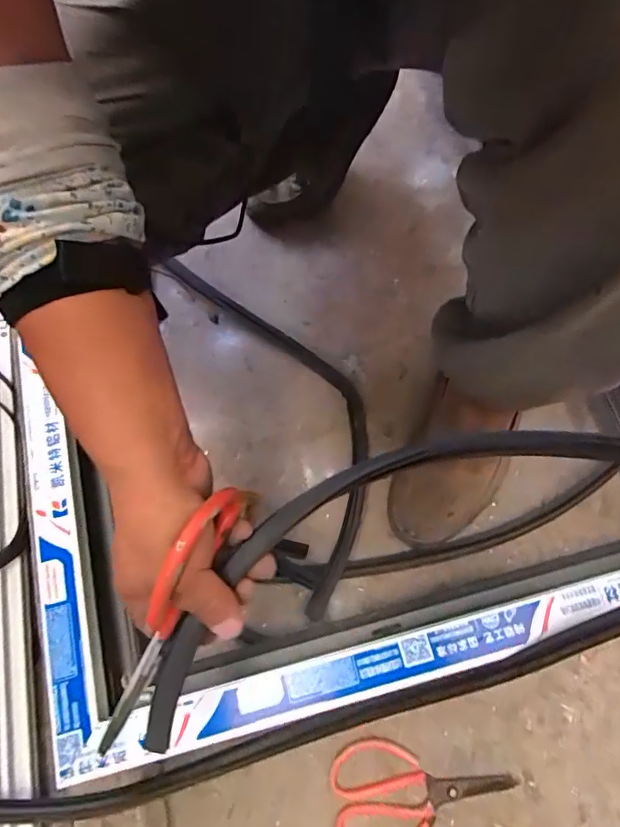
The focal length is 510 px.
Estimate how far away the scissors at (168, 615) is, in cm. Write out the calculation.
Opposite edges: (241, 490), (98, 747)
Real size parallel to the image plane: about 19.0 cm
Size in pixels = sqrt((241 - 98)^2 + (747 - 490)^2) = 294 px
Depth = focal length * real size / size in pixels = 510 * 19.0 / 294 = 33.0 cm
